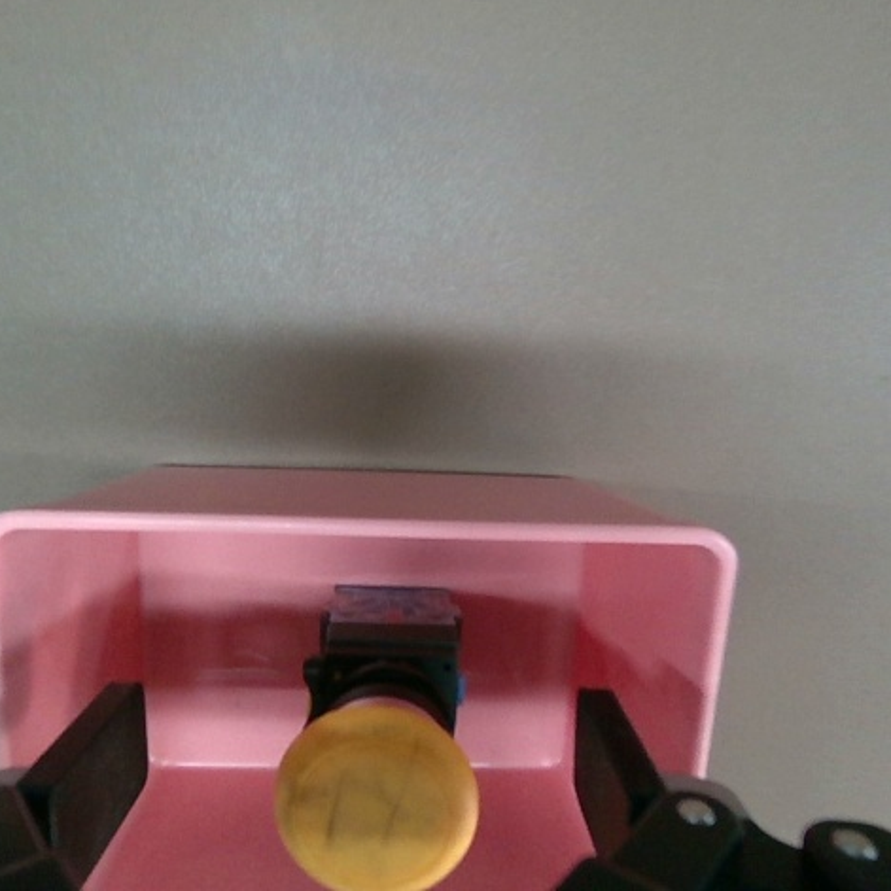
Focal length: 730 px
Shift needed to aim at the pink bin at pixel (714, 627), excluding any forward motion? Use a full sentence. Getting the TCP in line with the pink bin at pixel (714, 627) takes 0.071 m right and 0.023 m up.
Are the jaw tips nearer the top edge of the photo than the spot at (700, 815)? Yes.
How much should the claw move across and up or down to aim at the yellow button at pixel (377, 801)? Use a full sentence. Depth aside, aligning with the yellow button at pixel (377, 801) needs a move of 0.004 m right and 0.002 m down.
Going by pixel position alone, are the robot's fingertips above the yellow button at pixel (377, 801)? Yes.
